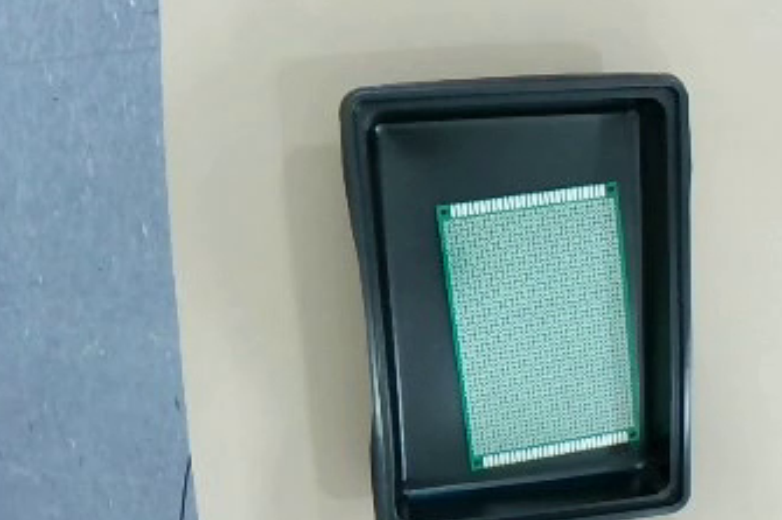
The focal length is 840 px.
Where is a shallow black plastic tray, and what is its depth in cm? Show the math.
Position in the image: (465, 138)
Edge pixels: (367, 317), (686, 297)
Apparent size = sqrt((686 - 367)^2 + (317 - 297)^2) = 320 px
Actual size ≈ 13.2 cm
Depth = focal length * actual size / apparent size = 840 * 13.2 / 320 = 34.6 cm
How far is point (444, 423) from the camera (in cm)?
36.5
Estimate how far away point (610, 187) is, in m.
0.352
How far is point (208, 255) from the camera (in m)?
0.345
